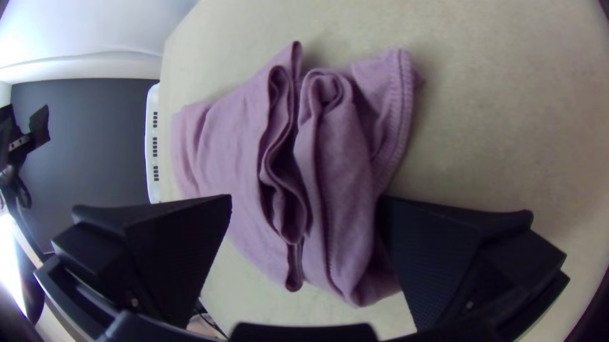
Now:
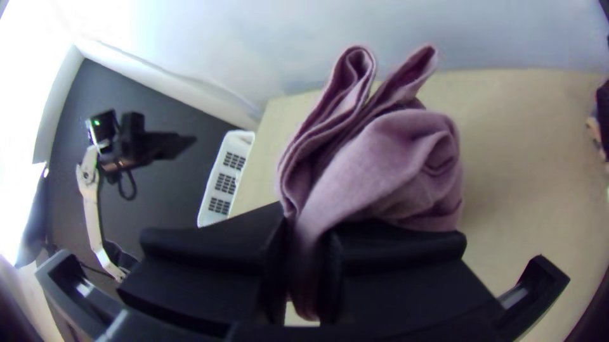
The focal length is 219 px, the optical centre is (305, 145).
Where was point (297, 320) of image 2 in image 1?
[227, 308]
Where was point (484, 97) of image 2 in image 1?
out of view
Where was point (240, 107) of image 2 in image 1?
[154, 61]
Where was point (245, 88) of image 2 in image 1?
[144, 39]
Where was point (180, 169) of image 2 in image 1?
[126, 146]
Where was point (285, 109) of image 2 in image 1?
[172, 45]
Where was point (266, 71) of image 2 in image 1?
[149, 12]
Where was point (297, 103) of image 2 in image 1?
[179, 33]
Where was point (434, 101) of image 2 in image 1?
out of view
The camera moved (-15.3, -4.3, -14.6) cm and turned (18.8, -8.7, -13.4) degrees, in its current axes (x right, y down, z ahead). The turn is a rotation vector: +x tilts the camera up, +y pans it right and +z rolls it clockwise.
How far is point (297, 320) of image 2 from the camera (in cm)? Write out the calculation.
In image 1: (227, 308)
Lens distortion: too large to triangulate
Depth by eye ≈ 35.0 cm
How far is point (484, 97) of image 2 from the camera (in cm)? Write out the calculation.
In image 1: out of view, so can't triangulate
Depth by eye ≈ 24.6 cm
